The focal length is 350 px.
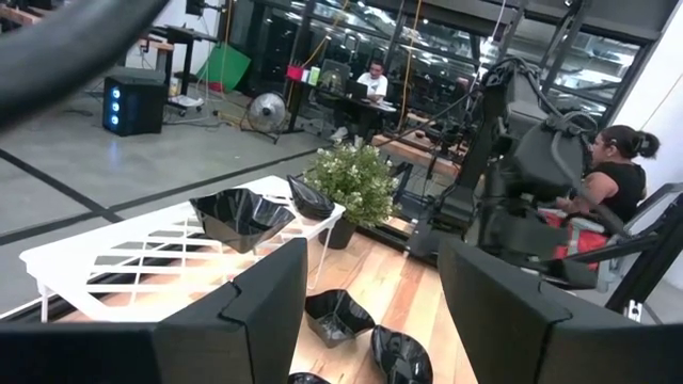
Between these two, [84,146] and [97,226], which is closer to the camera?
[97,226]

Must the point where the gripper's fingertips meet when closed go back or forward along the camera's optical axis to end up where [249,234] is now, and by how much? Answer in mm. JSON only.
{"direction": "forward", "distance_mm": 251}

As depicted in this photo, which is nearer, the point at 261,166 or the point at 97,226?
the point at 97,226

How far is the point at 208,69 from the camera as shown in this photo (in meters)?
4.559

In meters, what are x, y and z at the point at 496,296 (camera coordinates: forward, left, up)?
(0.074, -0.033, -0.022)

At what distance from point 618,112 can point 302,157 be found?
3.130m

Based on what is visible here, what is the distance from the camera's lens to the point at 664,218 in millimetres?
568

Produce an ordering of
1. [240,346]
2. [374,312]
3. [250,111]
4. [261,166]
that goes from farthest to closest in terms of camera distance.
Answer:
[250,111]
[261,166]
[374,312]
[240,346]

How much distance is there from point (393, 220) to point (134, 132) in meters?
3.230

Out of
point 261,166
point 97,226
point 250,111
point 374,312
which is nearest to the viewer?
point 374,312

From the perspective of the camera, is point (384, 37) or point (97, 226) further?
point (384, 37)

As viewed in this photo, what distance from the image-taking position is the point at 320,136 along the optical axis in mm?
4899

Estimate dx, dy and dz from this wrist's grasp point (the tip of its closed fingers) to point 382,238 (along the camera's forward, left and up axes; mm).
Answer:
(668, -76, -77)

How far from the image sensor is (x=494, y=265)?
0.274 feet

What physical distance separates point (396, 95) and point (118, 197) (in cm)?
297.2

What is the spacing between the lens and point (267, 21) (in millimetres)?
4371

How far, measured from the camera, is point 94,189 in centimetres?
218.6

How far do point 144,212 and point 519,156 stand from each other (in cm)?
225.8

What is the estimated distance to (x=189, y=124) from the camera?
12.971ft

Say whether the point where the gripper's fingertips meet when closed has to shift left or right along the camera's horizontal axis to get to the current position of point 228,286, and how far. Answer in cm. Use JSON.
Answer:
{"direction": "left", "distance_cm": 3.4}

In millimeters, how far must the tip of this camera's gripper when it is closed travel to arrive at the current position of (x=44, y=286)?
288

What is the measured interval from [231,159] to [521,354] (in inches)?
136.55

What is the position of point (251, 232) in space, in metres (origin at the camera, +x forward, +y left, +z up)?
(0.373, 0.100, -0.039)

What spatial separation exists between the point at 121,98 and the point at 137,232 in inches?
131.46

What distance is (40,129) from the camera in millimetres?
2751

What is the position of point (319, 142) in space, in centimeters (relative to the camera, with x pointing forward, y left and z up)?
(478.5, 33.7, 73.5)

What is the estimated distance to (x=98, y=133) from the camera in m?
3.012
